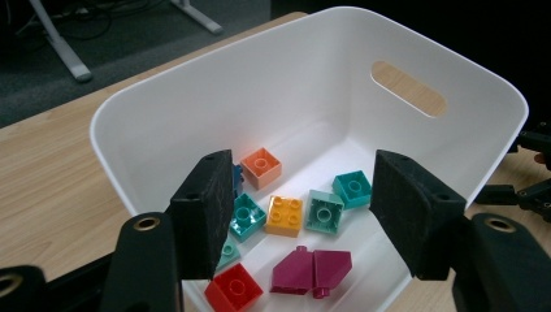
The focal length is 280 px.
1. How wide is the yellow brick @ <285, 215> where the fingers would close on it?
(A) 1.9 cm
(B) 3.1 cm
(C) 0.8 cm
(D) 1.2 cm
(B) 3.1 cm
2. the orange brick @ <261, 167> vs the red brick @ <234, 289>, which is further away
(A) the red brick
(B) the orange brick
(B) the orange brick
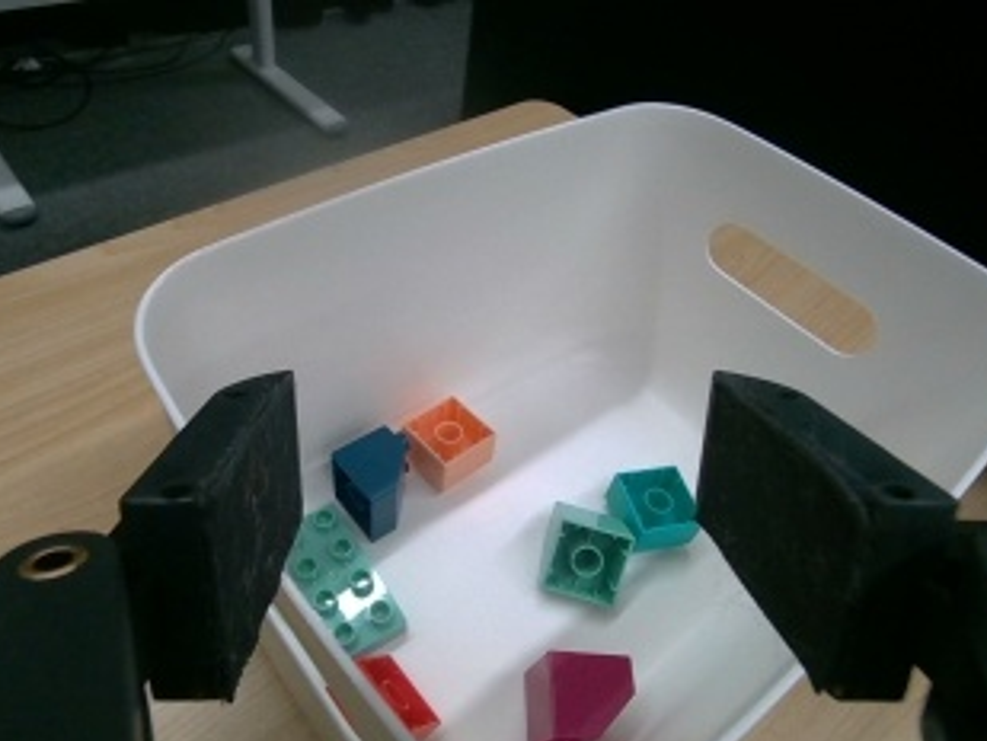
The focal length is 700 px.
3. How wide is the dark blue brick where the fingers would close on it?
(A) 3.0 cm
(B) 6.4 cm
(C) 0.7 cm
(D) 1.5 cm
(A) 3.0 cm
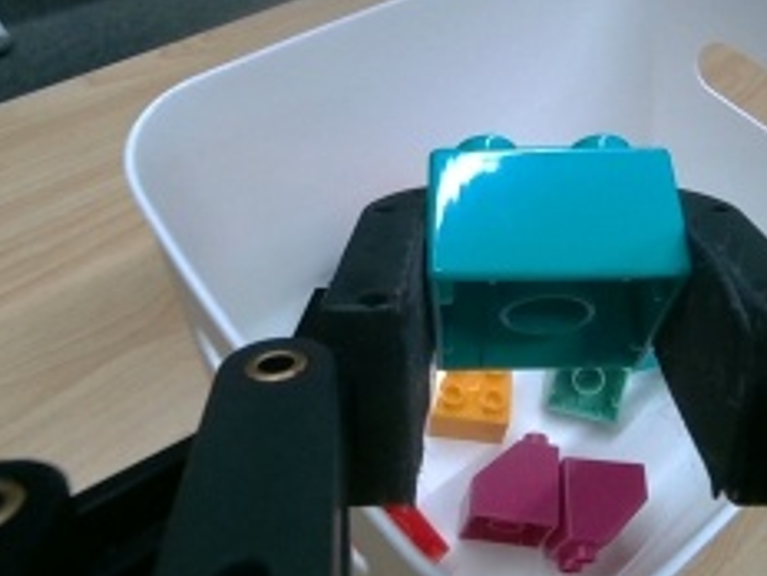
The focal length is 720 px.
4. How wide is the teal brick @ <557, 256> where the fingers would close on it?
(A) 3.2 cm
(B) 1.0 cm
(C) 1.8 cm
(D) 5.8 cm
(A) 3.2 cm
